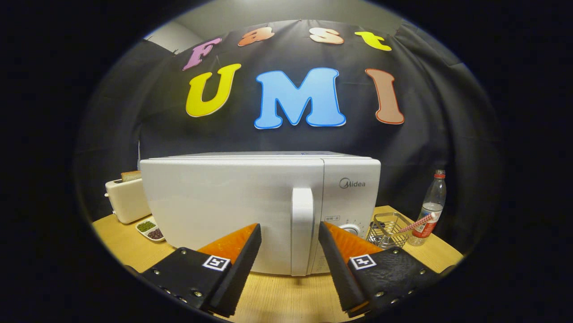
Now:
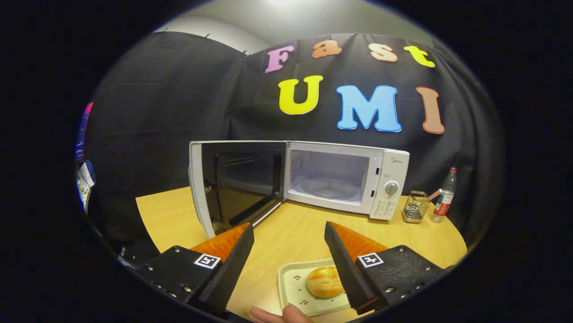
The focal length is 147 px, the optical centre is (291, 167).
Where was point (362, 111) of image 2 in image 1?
[289, 101]
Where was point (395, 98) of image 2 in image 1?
[336, 83]
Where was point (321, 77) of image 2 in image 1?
[239, 65]
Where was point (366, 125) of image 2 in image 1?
[294, 121]
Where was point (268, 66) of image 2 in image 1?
[187, 63]
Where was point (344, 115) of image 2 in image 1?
[264, 110]
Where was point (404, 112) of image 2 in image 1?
[349, 100]
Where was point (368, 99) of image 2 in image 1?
[297, 86]
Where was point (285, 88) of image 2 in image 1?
[196, 84]
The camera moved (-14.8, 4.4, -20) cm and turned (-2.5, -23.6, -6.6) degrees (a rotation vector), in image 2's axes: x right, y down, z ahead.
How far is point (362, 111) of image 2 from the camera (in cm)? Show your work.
Same point in image 1: (289, 101)
Lens distortion: too large to triangulate
Estimated depth: about 63.0 cm
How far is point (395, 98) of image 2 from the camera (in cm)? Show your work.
Same point in image 1: (336, 83)
Lens distortion: too large to triangulate
Estimated depth: about 52.0 cm
